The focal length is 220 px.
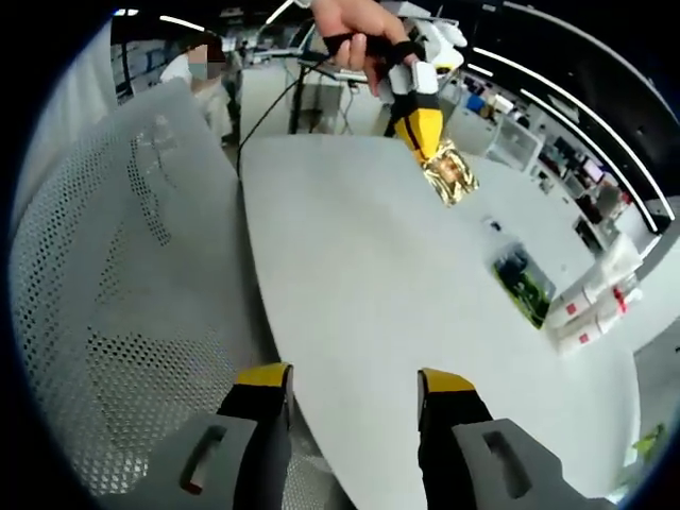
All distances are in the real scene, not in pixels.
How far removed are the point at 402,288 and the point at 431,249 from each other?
0.075m

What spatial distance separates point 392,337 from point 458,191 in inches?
5.83

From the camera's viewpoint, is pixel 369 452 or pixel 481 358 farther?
pixel 481 358

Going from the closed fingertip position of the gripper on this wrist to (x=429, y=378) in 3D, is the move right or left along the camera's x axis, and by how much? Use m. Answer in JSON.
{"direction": "right", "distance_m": 0.025}

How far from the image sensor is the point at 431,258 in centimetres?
24.2

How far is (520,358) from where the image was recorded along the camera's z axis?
19.0 cm

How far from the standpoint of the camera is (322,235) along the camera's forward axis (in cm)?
22.3

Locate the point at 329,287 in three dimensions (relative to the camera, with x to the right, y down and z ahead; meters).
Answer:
(-0.020, 0.018, 0.190)

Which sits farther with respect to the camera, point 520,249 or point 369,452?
point 520,249

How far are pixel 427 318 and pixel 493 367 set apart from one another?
3.61 inches

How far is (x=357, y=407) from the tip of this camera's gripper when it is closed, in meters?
0.046

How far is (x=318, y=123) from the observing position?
1.674m

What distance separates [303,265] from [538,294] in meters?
0.332

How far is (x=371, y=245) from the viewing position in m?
0.231

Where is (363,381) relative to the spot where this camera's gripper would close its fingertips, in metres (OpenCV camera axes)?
(-0.004, 0.029, 0.022)

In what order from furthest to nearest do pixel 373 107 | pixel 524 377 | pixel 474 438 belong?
pixel 373 107 → pixel 524 377 → pixel 474 438

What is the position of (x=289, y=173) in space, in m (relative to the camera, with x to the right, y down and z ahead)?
(-0.086, -0.123, 0.274)

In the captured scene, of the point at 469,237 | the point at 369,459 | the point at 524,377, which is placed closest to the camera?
the point at 369,459

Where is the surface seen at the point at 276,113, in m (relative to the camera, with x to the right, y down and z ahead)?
(-0.541, -1.075, 1.249)

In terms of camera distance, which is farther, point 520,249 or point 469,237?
point 520,249

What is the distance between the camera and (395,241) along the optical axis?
0.243 meters

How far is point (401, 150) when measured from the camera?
1.361 feet

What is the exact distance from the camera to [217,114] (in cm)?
108.7

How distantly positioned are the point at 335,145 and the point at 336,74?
17.9cm

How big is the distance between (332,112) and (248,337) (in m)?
1.896

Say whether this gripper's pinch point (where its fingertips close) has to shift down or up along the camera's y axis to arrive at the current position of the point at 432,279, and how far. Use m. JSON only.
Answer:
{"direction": "up", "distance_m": 0.041}

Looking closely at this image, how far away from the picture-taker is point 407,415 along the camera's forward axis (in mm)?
139
